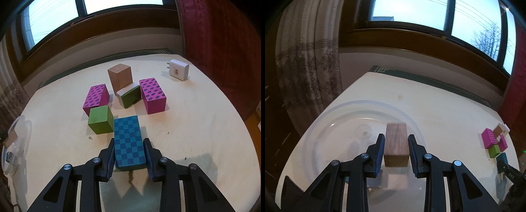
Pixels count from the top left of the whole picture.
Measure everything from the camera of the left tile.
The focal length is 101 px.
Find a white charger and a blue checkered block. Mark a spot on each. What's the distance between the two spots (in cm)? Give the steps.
White charger: pixel (179, 69), depth ≈ 19.1 cm
Blue checkered block: pixel (129, 141), depth ≈ 10.3 cm
Offset in the image plane ≈ 17.1 cm
Depth offset = 19.1 − 10.3 = 8.8 cm
Total distance = √(offset in the image plane² + depth offset²) = √(17.1² + 8.8²) = 19.2 cm
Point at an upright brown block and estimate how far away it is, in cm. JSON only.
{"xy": [119, 77], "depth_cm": 15.2}
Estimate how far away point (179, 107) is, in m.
0.158
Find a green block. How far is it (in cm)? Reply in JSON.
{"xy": [101, 120], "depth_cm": 12.8}
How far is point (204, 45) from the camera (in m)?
0.213
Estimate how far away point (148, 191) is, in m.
0.087
